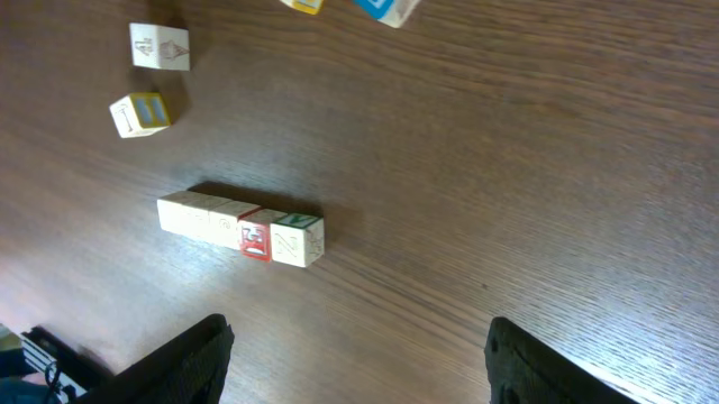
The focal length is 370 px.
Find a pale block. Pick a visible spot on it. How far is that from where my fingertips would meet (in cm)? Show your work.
Where the fingertips would meet: pixel (355, 334), depth ~ 9.5 cm
Pale block: pixel (296, 229), depth ~ 26.0 cm
Ahead = object depth - fingertip depth = 26.0 - 9.5 = 16.5 cm
Right of the fingertips ~ -4.3 cm
Down from the fingertips ~ -1.5 cm
Distance = sqrt(ahead**2 + right**2 + down**2) = sqrt(16.5**2 + (-4.3)**2 + (-1.5)**2) = 17.1 cm
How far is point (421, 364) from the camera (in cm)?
28.1
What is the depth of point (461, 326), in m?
0.257
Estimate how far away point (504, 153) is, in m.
0.215
